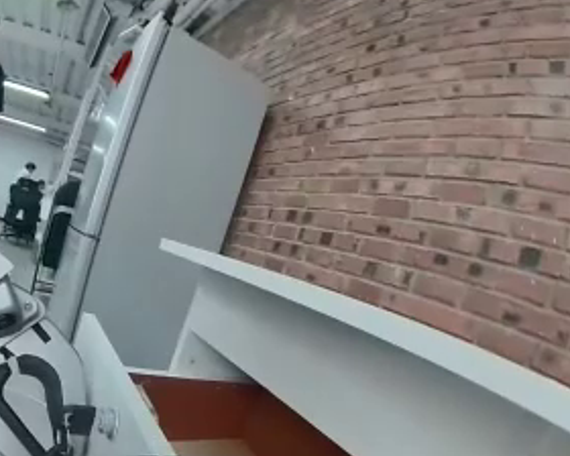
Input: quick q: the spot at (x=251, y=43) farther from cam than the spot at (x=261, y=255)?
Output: yes
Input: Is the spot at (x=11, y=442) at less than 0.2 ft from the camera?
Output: no
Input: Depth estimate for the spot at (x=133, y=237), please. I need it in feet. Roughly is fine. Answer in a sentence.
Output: The photo places the spot at (x=133, y=237) at a depth of 3 ft.
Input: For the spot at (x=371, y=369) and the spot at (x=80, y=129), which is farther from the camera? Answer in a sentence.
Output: Given the spot at (x=371, y=369) and the spot at (x=80, y=129), the farther one from the lens is the spot at (x=80, y=129).
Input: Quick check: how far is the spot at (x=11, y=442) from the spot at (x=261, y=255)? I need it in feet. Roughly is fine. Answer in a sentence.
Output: The actual distance between the spot at (x=11, y=442) and the spot at (x=261, y=255) is close to 4 ft.
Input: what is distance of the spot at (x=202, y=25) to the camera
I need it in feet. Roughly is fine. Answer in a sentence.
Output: In camera coordinates, the spot at (x=202, y=25) has a depth of 9 ft.
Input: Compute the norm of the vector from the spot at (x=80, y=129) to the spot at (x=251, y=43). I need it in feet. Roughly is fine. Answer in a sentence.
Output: The Euclidean distance from the spot at (x=80, y=129) to the spot at (x=251, y=43) measures 4 ft.
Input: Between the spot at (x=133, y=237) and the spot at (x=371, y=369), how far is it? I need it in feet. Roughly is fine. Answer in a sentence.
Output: A straight line from the spot at (x=371, y=369) to the spot at (x=133, y=237) would be 3 ft long.
